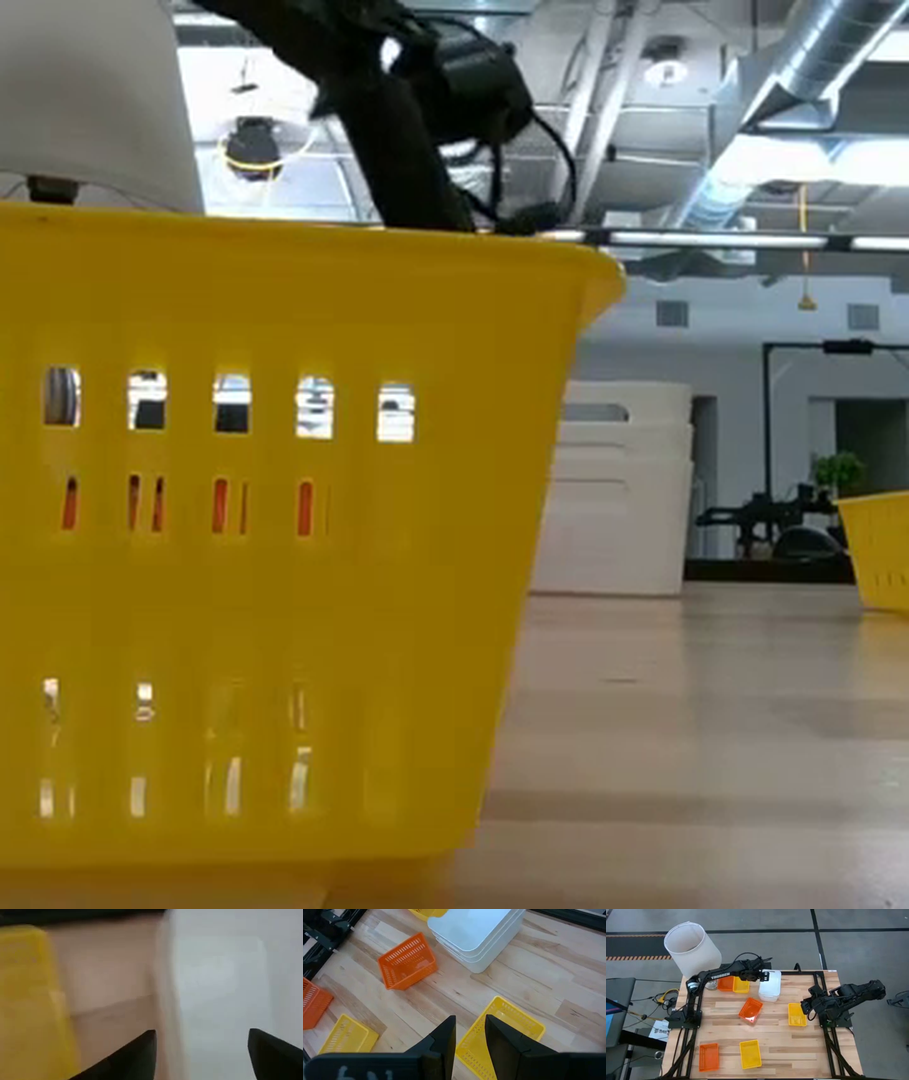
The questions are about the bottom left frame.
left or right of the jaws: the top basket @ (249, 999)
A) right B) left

A)

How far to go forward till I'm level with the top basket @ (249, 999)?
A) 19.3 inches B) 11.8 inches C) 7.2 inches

C)

